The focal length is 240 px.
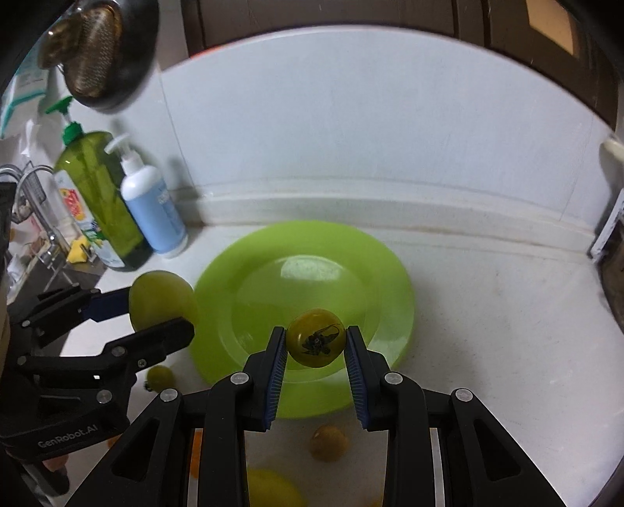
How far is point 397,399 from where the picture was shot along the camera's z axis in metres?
0.07

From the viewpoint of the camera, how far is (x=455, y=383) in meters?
0.17

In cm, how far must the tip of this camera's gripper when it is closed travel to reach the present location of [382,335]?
8.7

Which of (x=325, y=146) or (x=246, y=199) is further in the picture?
(x=246, y=199)

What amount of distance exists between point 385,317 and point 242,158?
0.25 m

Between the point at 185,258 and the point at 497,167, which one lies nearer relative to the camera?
the point at 497,167

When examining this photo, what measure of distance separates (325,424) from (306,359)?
0.318 feet

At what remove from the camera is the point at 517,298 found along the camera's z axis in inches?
8.29

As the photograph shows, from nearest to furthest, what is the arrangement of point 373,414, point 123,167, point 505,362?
point 373,414
point 505,362
point 123,167

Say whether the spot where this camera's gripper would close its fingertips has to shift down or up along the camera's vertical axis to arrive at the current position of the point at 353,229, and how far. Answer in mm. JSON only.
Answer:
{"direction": "up", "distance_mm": 81}

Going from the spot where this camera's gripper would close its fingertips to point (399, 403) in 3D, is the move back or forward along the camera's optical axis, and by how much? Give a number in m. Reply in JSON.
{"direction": "back", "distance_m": 0.067}

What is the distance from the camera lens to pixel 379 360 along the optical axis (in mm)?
88

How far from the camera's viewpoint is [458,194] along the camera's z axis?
0.856ft

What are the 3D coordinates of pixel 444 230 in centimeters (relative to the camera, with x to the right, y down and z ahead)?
(17.5, -5.1, 29.1)

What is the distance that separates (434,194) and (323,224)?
0.488ft

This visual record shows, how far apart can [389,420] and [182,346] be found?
11.3 cm

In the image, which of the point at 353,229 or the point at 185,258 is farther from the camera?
the point at 185,258

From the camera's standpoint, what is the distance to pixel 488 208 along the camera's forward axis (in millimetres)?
254

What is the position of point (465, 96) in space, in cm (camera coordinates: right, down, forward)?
(16.2, -18.5, 17.0)

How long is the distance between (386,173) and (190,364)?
0.994 feet

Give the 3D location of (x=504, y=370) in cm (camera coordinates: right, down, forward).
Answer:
(18.2, 9.8, 16.1)

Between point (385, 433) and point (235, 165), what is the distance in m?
0.34

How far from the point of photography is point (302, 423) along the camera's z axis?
0.16 metres

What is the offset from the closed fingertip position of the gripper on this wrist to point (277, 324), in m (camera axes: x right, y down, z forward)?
(-0.036, 0.017, 0.091)

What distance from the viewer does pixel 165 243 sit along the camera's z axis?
0.936 feet

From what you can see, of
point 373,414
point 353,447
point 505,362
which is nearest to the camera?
point 373,414

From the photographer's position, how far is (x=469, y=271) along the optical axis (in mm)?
246
